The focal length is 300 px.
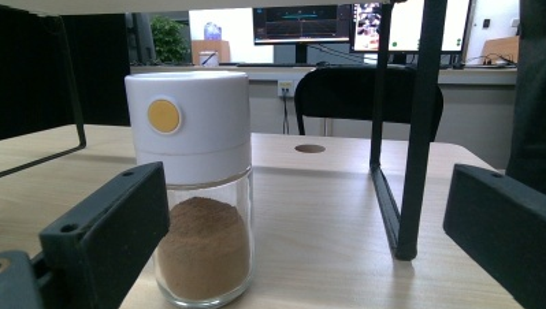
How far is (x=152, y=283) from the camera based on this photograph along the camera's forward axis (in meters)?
0.191

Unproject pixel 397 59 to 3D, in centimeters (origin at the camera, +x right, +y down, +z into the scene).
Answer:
(73.8, -56.4, 173.9)

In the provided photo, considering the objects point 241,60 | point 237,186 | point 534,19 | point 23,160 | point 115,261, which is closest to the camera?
point 115,261

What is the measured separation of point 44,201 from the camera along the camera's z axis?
12.08 inches

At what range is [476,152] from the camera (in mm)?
1465

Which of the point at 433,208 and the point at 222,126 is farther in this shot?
the point at 433,208

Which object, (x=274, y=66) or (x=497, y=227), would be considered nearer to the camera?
(x=497, y=227)

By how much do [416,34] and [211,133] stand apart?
1805 mm

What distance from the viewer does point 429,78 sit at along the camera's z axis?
171 mm

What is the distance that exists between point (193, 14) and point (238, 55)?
950 millimetres

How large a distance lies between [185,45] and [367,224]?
495.4 cm

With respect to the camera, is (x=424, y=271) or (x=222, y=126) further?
(x=424, y=271)

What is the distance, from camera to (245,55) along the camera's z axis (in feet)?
15.169

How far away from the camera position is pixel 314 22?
5.827 feet

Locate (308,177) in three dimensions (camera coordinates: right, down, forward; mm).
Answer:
(44, 28, 365)

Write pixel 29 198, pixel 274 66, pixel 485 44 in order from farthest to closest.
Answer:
1. pixel 485 44
2. pixel 274 66
3. pixel 29 198

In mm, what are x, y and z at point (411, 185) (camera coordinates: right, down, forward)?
(89, 20, 190)

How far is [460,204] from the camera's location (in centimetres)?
8.6

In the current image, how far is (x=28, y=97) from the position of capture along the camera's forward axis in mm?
1352

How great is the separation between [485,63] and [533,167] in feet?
2.937

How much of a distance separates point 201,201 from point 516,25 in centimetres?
512.2

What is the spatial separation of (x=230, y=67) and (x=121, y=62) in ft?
1.772

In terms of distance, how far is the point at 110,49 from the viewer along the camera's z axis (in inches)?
54.46
